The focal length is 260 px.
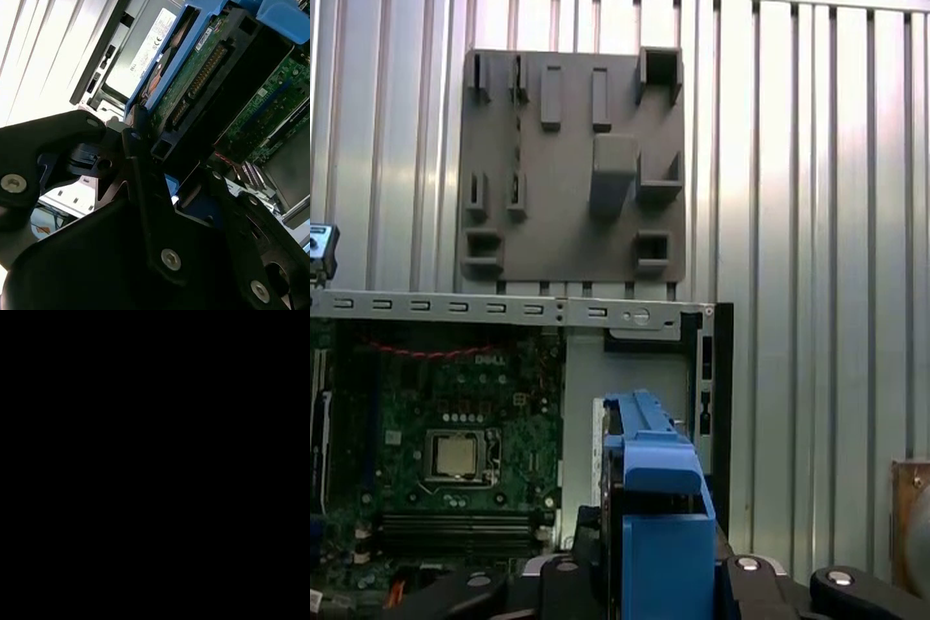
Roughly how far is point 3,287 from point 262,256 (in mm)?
96

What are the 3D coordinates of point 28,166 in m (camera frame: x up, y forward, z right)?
(-0.003, 0.076, -0.037)

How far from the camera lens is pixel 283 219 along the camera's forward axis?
0.387 meters

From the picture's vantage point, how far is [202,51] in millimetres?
120

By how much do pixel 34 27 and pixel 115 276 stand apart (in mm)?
465

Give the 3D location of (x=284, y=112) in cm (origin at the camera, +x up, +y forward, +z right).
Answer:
(6.4, 40.1, 19.3)

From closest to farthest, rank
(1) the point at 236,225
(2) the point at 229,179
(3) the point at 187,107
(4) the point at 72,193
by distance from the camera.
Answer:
(1) the point at 236,225, (3) the point at 187,107, (2) the point at 229,179, (4) the point at 72,193

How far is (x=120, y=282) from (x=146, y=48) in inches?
10.28

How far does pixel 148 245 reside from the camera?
0.068 metres

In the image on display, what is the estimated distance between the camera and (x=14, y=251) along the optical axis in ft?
0.210

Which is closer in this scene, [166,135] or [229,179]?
[166,135]

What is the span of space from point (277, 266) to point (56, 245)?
0.085 m

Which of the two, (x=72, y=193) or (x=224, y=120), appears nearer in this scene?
(x=224, y=120)

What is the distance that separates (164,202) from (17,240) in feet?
0.145

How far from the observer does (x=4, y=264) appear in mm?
60

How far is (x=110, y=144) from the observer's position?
0.114 meters

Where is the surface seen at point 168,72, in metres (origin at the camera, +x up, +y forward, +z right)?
(0.046, 0.147, 0.007)

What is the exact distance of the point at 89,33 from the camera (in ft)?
1.370

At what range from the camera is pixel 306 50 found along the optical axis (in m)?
0.404

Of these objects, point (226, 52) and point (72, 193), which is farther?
point (72, 193)

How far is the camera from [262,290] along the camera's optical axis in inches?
2.90

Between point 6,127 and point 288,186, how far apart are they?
44.4cm

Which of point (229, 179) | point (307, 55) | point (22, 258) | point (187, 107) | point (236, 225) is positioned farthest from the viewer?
point (307, 55)
